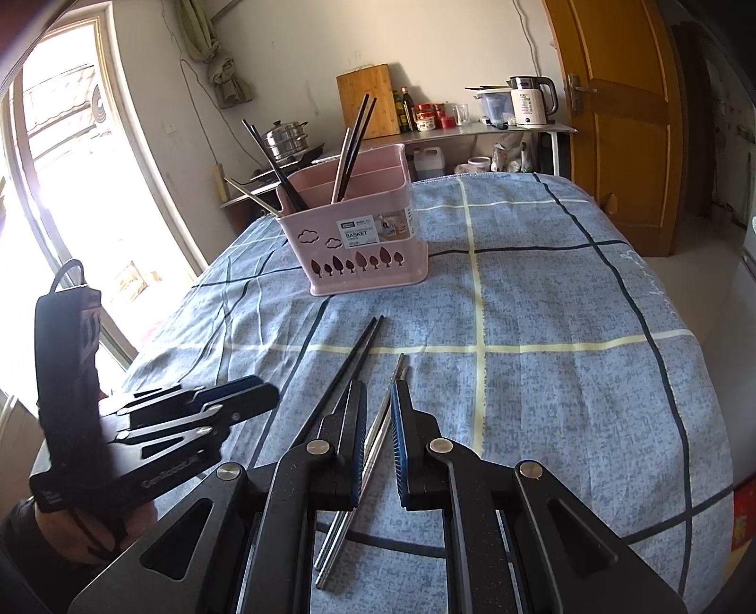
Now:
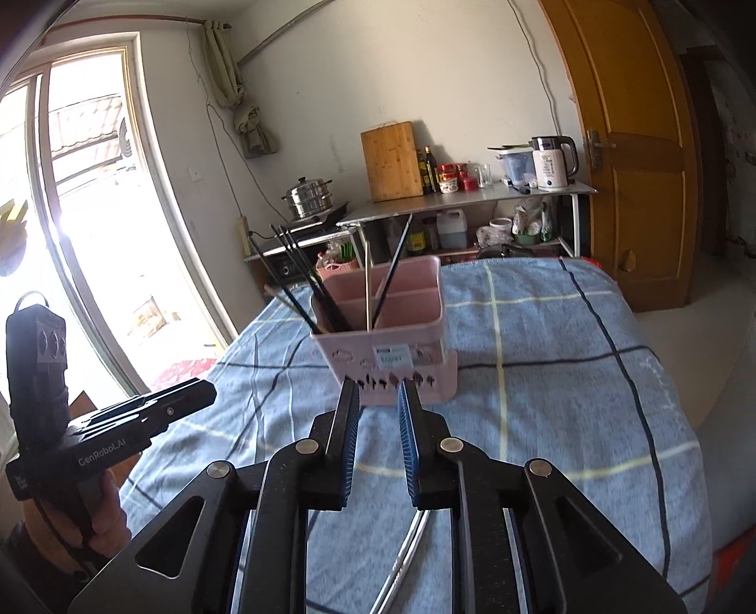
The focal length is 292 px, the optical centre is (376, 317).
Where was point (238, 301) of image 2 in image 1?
[216, 246]
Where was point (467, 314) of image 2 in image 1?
[438, 214]
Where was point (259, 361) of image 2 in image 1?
[231, 276]
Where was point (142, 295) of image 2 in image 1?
[123, 260]
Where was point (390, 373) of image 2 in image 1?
[357, 252]
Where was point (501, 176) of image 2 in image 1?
[479, 117]
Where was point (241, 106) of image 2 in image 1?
[215, 59]
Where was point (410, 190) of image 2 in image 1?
[386, 129]
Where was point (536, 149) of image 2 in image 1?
[515, 88]
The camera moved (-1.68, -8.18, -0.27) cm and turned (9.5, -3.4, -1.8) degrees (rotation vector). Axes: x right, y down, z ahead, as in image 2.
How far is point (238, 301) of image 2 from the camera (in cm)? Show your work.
Match in image 1: (216, 246)
Lens distortion: too large to triangulate
Depth by eye ≈ 155.2 cm
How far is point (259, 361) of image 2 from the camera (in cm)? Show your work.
Match in image 1: (231, 276)
Lens distortion: too large to triangulate
Depth by eye ≈ 50.9 cm
